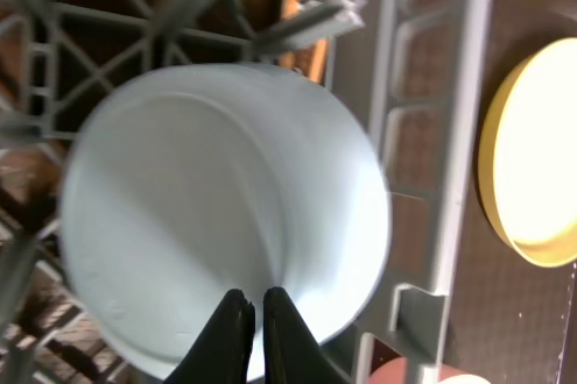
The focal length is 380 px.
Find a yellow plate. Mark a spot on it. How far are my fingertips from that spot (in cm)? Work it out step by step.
Where the fingertips would meet: pixel (247, 308), depth ≈ 9.5 cm
Yellow plate: pixel (549, 144), depth ≈ 32.5 cm
Ahead = object depth - fingertip depth = 32.5 - 9.5 = 23.0 cm
Right of the fingertips ≈ 26.0 cm
Down from the fingertips ≈ -6.0 cm
Distance = √(ahead² + right² + down²) = √(23.0² + 26.0² + (-6.0)²) = 35.2 cm
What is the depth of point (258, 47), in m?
0.192
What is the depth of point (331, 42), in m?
0.216
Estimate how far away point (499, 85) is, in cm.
29.3
